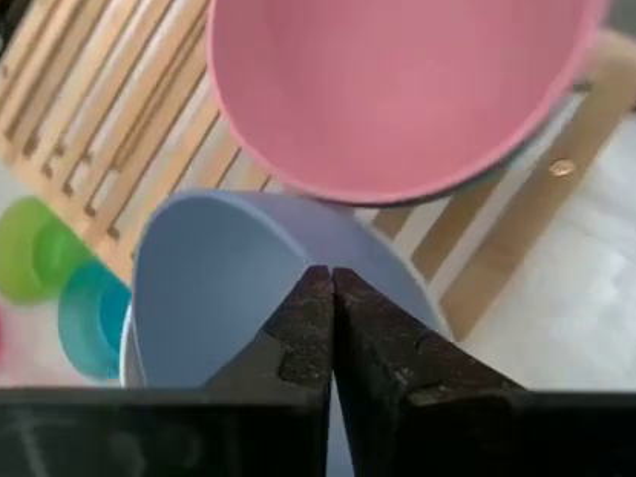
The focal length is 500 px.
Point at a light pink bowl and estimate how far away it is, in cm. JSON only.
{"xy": [403, 34], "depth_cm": 22.5}
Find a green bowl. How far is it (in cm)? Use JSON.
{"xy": [39, 253], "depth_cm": 58.8}
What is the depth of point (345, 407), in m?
0.088
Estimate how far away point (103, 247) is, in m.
0.345
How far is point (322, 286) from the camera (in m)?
0.092
